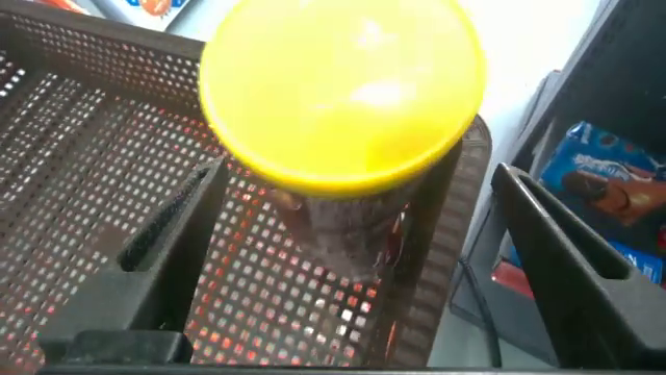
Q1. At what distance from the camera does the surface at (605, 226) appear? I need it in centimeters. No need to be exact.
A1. 50

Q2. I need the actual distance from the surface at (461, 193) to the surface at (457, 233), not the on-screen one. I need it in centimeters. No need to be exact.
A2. 3

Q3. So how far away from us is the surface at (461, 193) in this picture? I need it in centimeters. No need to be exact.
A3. 21

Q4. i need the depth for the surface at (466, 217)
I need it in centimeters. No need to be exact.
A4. 21

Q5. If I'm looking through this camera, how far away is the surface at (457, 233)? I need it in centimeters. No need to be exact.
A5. 20

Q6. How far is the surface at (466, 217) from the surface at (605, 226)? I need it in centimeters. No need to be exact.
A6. 44

